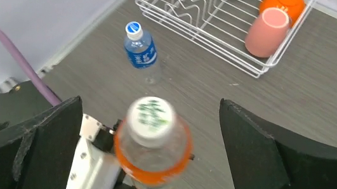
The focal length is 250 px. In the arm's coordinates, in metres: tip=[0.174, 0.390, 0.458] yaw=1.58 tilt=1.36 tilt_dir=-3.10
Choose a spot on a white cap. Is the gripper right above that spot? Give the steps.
White cap: pixel (151, 117)
Where the gripper would land: (152, 110)
Error right in the picture: about 0.000 m
Error up in the picture: about -0.005 m
Picture right, in the arm's axes = (cos(yaw), sin(yaw)) = (cos(1.58), sin(1.58)) = (-0.009, 1.000)
Picture up, in the arm's axes = (-sin(yaw), cos(yaw)) = (-1.000, -0.009)
Move = error right * picture right + error up * picture up = 0.000 * (-0.009, 1.000) + (-0.005) * (-1.000, -0.009) = (0.005, 0.000) m
Goal = tip + move = (0.174, 0.390) + (0.005, 0.000) = (0.179, 0.390) m
Distance to move = sqrt(0.005^2 + 0.000^2) = 0.005 m
Lined up (within 0.02 m)? 0.005 < 0.02, so yes
